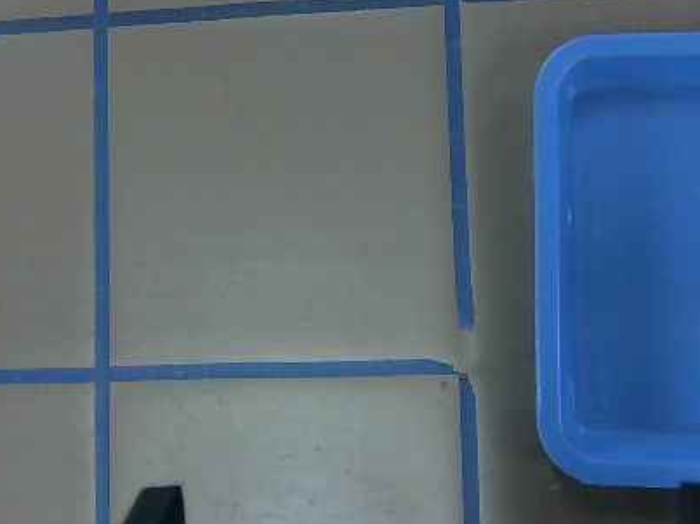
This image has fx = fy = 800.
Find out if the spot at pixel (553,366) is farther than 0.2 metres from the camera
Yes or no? yes
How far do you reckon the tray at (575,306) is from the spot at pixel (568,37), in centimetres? 17.3 centimetres
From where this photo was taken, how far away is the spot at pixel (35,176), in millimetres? 559 millimetres
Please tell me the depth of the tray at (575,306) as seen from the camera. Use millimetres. 502 millimetres
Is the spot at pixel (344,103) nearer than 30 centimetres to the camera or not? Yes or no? no
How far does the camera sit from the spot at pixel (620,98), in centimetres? 49.8 centimetres
